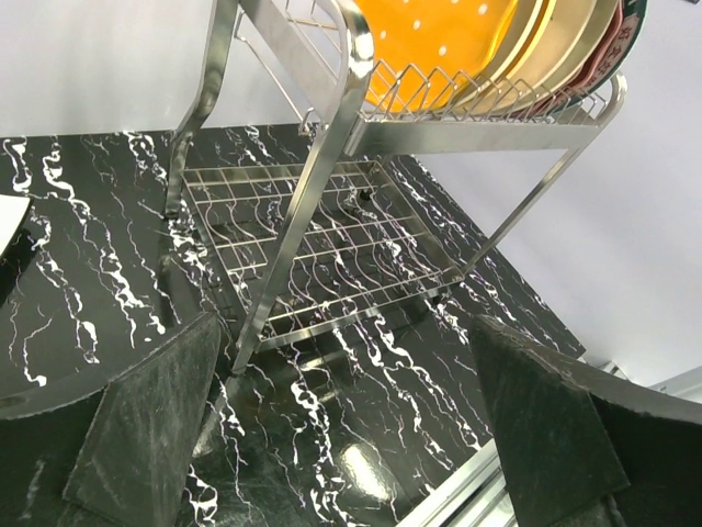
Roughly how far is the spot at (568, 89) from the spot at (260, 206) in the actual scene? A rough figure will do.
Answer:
0.48 metres.
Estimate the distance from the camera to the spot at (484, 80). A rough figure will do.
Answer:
0.36 metres.
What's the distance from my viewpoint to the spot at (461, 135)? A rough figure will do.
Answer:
0.35 metres.
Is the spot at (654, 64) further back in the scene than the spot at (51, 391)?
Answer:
Yes.
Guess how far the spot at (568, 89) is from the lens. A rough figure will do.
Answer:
0.44 metres.
